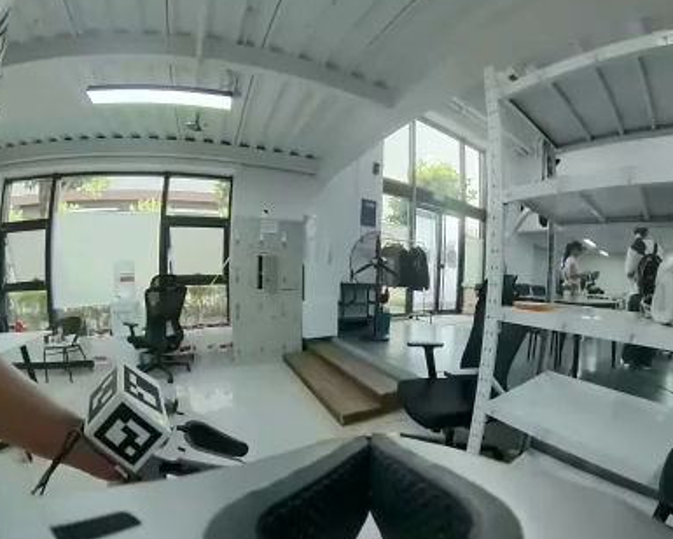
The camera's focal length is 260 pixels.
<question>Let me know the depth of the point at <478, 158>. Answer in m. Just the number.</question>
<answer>5.86</answer>
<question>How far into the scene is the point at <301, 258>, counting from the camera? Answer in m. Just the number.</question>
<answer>3.41</answer>
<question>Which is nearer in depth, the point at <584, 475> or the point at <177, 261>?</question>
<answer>point at <584, 475></answer>
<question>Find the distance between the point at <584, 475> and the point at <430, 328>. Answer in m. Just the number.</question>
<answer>3.38</answer>
